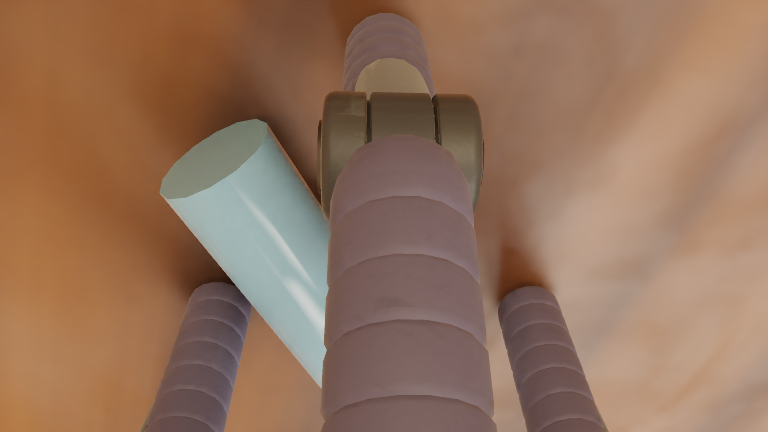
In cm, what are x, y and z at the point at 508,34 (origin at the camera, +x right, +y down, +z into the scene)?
(2.2, -3.2, 11.4)

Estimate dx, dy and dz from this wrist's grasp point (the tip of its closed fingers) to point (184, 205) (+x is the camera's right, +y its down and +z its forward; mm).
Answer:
(-32, -11, -22)

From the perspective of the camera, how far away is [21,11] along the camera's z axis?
0.361ft

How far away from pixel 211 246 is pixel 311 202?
0.063 ft

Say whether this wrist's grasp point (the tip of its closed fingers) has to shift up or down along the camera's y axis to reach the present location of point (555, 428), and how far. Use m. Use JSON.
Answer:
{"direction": "down", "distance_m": 0.029}

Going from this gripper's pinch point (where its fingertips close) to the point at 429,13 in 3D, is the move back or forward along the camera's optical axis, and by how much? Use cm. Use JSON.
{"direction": "back", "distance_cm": 1.9}

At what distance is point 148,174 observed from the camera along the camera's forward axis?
0.13 metres

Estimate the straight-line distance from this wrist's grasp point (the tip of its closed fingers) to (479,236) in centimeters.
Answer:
2.4

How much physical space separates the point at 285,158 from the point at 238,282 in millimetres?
25

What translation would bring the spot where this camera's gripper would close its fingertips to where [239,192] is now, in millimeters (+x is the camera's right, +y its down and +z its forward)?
(-23, -13, -23)

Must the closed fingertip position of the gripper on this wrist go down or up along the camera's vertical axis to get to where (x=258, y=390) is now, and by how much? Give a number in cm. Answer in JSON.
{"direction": "down", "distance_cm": 3.5}

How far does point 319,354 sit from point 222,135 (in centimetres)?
4.6

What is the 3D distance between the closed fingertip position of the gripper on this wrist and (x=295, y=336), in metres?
0.02

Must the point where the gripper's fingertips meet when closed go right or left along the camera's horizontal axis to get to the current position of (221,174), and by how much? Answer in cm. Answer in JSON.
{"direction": "left", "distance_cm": 2.6}

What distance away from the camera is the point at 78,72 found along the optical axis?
117 mm

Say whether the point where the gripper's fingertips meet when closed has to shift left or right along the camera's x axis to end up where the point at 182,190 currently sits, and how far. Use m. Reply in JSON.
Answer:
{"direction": "left", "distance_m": 0.033}

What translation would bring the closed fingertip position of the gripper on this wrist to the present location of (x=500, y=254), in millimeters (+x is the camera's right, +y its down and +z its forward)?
(26, -1, 12)

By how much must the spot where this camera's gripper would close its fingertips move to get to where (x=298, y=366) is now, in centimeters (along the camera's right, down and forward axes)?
(-2.0, 2.8, 3.1)

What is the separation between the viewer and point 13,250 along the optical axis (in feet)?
0.46

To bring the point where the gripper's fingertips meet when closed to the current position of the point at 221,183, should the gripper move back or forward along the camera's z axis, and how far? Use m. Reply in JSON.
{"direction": "back", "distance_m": 0.025}
